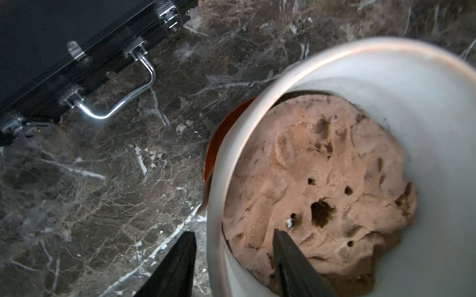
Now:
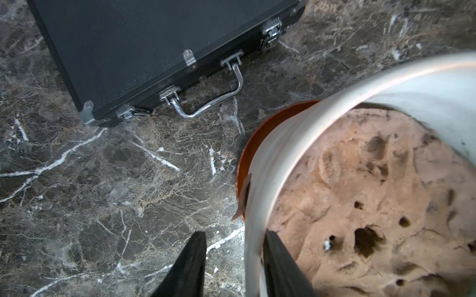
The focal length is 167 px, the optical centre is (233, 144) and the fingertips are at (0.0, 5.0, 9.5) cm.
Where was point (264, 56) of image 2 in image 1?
[175, 43]
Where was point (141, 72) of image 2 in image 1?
[18, 73]
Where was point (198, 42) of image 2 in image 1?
[84, 33]
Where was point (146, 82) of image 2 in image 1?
[27, 83]
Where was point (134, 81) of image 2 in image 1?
[11, 84]
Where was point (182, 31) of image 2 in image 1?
[63, 21]
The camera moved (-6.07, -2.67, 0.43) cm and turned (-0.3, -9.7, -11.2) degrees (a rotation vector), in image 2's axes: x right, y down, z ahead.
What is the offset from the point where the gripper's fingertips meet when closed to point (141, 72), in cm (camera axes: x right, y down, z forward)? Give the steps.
Same point in image 1: (18, 73)
Lens distortion: small
Corrected for the turn = (18, 73) rotated by (0.3, 9.7, 11.2) degrees = (94, 52)
Shift in x = 94 - 141 = -47 px
Pixels from centre = 94 - 233 = -139 px
Depth = (focal length * move right - pixels from centre * move ahead) / shift = (167 * (-6.07) - (-139) * 0.43) / (-47) = (-1013.69 - (-59.77)) / (-47) = -953.92 / (-47) = 20.3 cm
Right of the camera ~ -11.2 cm
Down from the camera ~ -8.1 cm
From the fingertips = (right, down, depth) - fingertips = (-11.2, -8.1, 20.3) - (0.0, 5.0, 9.5) = (-11.2, -13.1, 10.8) cm
Between the fingers? no
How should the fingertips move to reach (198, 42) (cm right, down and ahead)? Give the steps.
Same point in image 1: (84, 33)
Lens distortion: small
Corrected for the turn = (84, 33) rotated by (0.3, 9.7, 11.2) degrees = (149, 23)
Shift in x = 149 - 198 = -49 px
Pixels from centre = 149 - 233 = -84 px
Depth = (focal length * move right - pixels from centre * move ahead) / shift = (167 * (-6.07) - (-84) * 0.43) / (-49) = (-1013.69 - (-36.12)) / (-49) = -977.57 / (-49) = 20.0 cm
Right of the camera ~ -4.2 cm
Down from the camera ~ -11.4 cm
From the fingertips = (right, down, depth) - fingertips = (-4.2, -11.4, 20.0) - (0.0, 5.0, 9.5) = (-4.2, -16.4, 10.5) cm
Between the fingers? no
